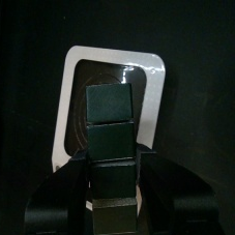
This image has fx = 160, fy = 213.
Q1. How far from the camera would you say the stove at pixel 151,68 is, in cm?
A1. 20.4 cm

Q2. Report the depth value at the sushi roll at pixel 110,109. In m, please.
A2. 0.126 m

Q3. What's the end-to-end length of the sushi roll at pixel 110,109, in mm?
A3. 35 mm

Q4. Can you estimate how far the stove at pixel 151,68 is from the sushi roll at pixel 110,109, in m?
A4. 0.106 m

